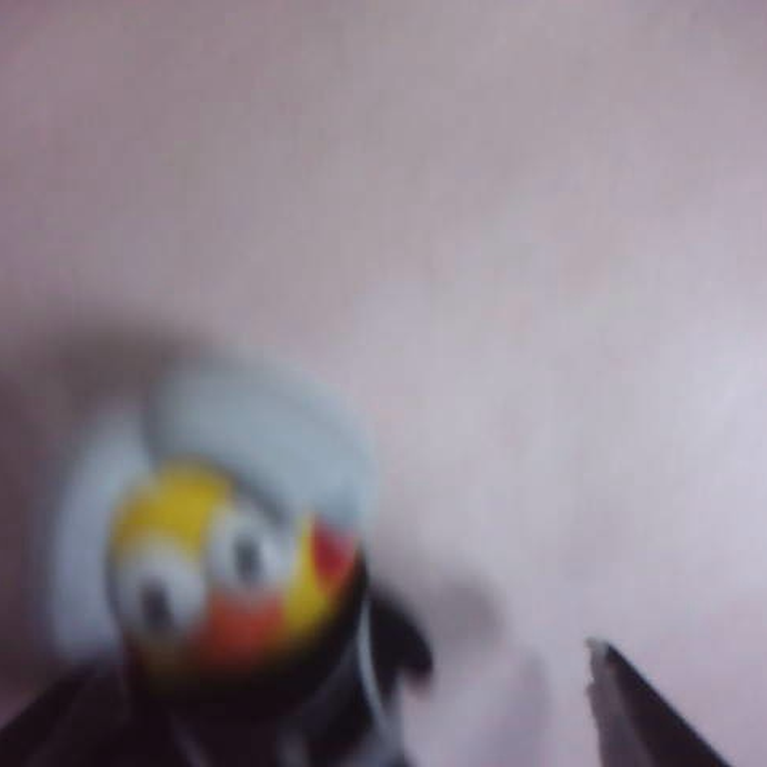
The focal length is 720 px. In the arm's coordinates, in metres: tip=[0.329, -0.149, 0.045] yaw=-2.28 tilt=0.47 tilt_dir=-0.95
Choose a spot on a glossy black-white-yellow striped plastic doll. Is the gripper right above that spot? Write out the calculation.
Glossy black-white-yellow striped plastic doll: pixel (219, 582)
Going straight down, the gripper lands at: (344, 634)
Gap right in the image ~ -0.015 m
Gap up in the image ~ 0.016 m
Image right, in the arm's axes = (cos(yaw), sin(yaw)) = (cos(-2.28), sin(-2.28)) = (-0.651, -0.759)
Image up, in the arm's axes = (-sin(yaw), cos(yaw)) = (0.759, -0.651)
Move = gap right * image right + gap up * image up = -0.015 * (-0.651, -0.759) + 0.016 * (0.759, -0.651) = (0.022, 0.001) m
Target = tip + move = (0.329, -0.149) + (0.022, 0.001) = (0.351, -0.148) m
Length of the move = sqrt(0.022**2 + 0.001**2) = 0.022 m
Lined up (within 0.02 m)? 0.022 >= 0.02, so no
